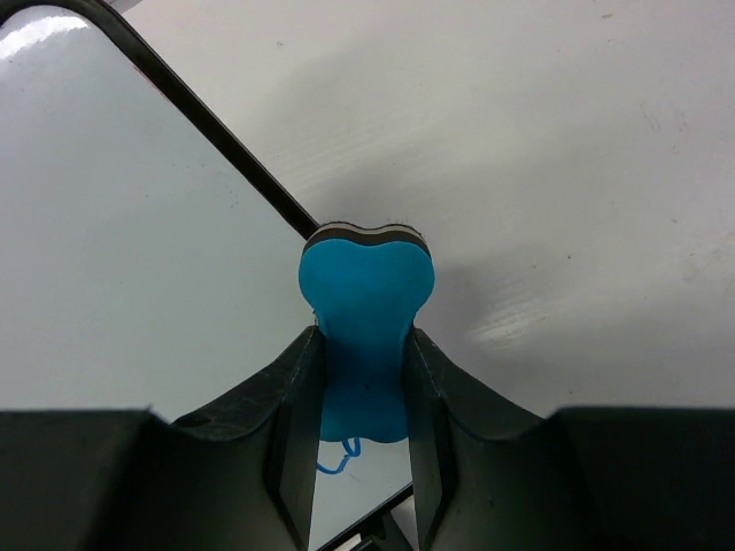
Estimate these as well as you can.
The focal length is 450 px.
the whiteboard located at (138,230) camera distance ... 132 millimeters
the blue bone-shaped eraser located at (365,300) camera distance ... 131 millimeters
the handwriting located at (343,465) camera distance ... 185 millimeters
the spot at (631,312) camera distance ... 192 millimeters
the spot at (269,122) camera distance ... 270 millimeters
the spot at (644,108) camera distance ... 203 millimeters
